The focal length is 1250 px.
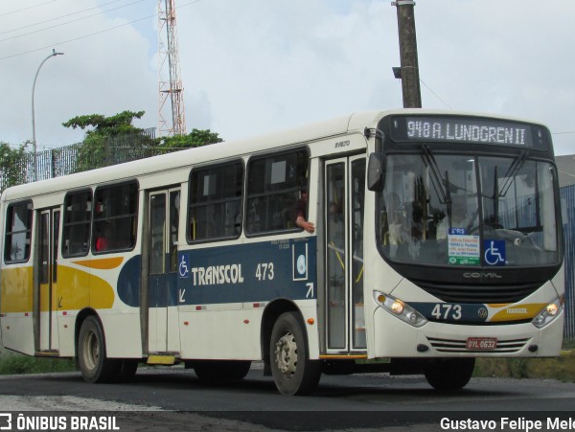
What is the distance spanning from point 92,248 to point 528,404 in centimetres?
853

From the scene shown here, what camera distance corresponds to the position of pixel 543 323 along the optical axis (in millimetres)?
13919

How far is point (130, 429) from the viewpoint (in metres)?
10.9

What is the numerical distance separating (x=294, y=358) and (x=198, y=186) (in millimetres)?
3226

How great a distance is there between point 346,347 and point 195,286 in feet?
11.2

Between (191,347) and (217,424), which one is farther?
(191,347)

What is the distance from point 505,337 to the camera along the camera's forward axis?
13596 mm

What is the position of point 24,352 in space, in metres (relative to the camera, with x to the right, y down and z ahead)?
(-4.37, 2.28, 20.75)

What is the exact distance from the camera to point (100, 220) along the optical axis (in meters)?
19.2

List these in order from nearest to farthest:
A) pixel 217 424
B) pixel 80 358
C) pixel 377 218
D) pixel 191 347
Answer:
pixel 217 424, pixel 377 218, pixel 191 347, pixel 80 358

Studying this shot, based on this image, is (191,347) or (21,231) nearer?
(191,347)

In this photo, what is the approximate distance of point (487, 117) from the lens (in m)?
14.2

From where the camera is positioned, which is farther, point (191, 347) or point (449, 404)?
point (191, 347)

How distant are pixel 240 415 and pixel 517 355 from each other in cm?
340

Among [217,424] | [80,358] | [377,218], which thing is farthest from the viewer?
[80,358]

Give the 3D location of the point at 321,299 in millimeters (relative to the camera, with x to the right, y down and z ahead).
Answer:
(382, 937, 14045)

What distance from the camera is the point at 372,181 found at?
13.1m

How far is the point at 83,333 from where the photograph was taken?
19459 mm

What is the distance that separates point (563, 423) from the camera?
1082 cm

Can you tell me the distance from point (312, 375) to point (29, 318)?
7.88 m

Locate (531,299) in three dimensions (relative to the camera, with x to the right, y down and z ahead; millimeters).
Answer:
(2696, 922, 13823)

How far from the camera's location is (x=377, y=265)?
43.3 feet

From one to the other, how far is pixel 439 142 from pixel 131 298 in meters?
6.23
